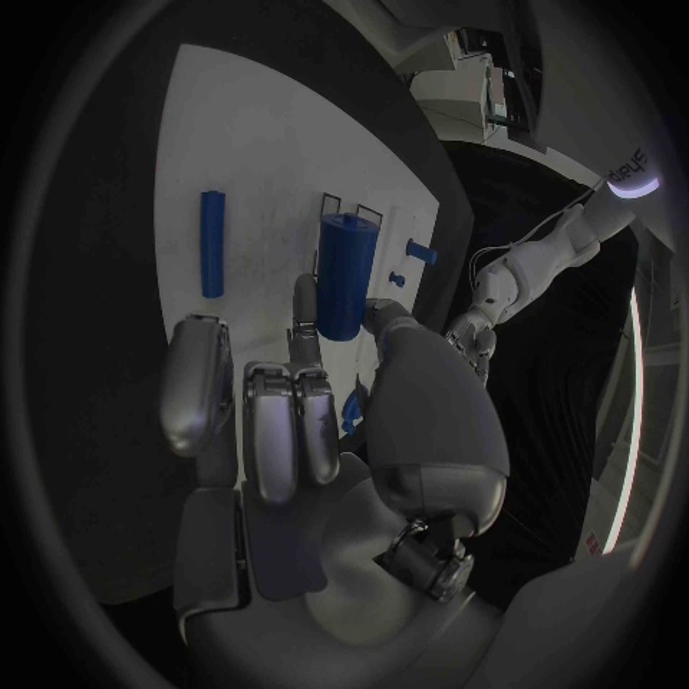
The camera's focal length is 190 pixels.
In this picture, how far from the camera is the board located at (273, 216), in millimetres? approximately 125 mm
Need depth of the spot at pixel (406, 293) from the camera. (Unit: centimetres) approximately 32.2 cm
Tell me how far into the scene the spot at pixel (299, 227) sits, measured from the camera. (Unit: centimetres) approximately 14.3 cm
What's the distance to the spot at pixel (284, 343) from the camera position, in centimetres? approximately 17.8 cm
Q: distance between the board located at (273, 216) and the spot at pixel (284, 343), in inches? approximately 3.6 in
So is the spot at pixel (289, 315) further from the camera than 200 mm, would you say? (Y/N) N
